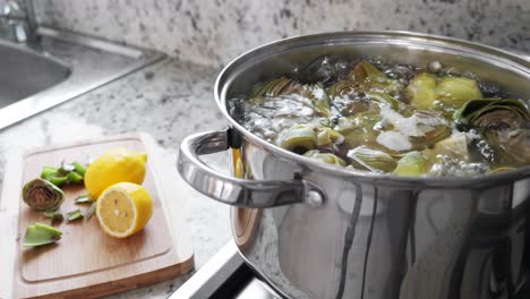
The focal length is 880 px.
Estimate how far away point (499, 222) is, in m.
0.676
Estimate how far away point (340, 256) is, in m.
0.691
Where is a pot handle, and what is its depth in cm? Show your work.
Position in the image: (236, 185)
Opposite edges: (179, 155), (319, 205)
Apparent size = sqrt((319 - 179)^2 + (205 - 155)^2) = 149 px
Real size ≈ 11.5 cm
Depth = focal length * real size / apparent size = 880 * 11.5 / 149 = 67.9 cm
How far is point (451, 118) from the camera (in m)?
0.792
